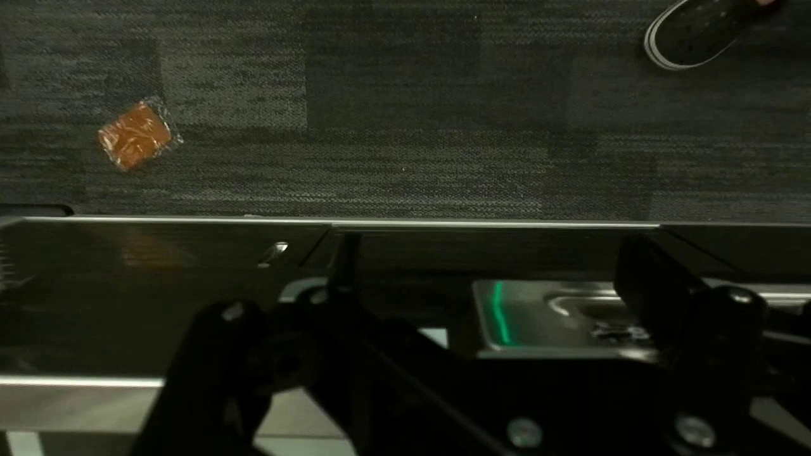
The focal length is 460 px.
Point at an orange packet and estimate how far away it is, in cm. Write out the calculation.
Pixel: (136, 133)
Edges: (123, 113), (154, 157)
Size in the image = √((154 - 123)² + (157 - 113)²) = 54 px
Physical size ≈ 10.9 cm
Distance = focal length × physical size / size in the image = 460 × 10.9 / 54 = 92.9 cm
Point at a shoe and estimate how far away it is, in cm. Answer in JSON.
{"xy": [694, 31], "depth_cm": 82.8}
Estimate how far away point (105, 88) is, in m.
0.98
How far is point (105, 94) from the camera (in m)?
0.98
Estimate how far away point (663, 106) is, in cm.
91.2
